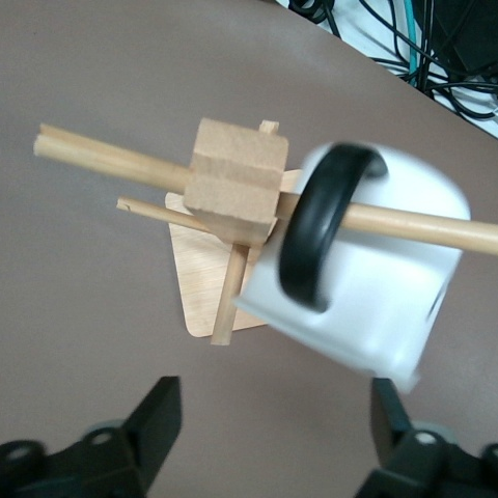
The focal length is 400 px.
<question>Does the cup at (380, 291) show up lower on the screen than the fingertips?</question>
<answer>no</answer>
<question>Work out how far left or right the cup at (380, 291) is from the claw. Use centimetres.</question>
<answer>right: 4.1</answer>
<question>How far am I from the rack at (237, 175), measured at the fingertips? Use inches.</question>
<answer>3.9</answer>
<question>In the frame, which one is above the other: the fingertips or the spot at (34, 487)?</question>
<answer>the fingertips</answer>
